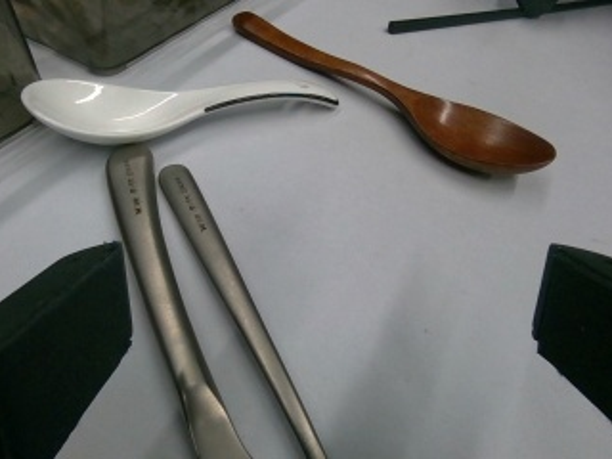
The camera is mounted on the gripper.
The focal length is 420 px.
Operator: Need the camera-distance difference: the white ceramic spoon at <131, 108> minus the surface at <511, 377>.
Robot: 1.5 in
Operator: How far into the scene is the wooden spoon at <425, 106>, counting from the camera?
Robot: 8.0 in
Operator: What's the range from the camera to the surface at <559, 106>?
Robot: 9.5 in
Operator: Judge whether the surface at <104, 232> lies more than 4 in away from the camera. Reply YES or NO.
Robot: YES
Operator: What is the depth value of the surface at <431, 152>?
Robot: 7.9 in
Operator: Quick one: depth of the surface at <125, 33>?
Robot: 7.7 in
